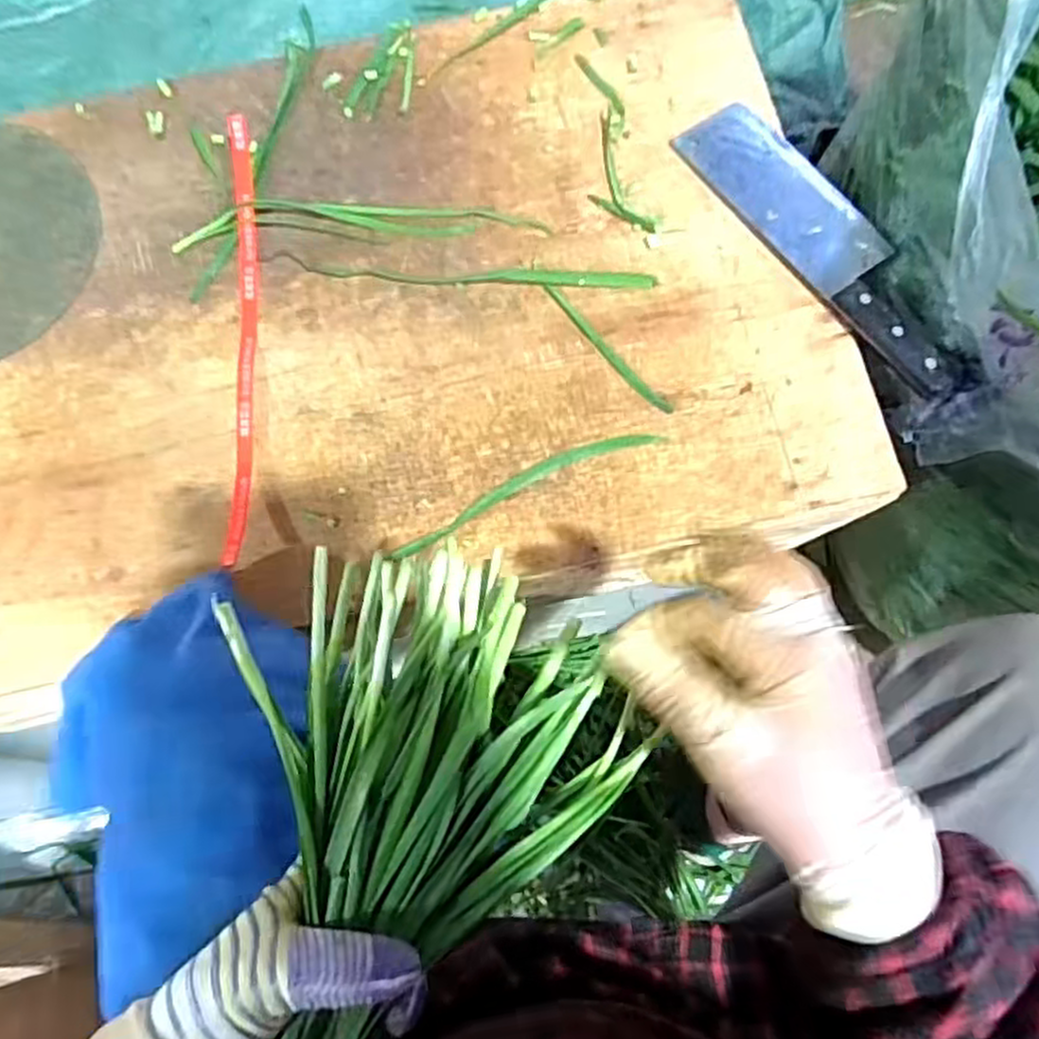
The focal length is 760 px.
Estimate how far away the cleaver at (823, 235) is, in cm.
54.1
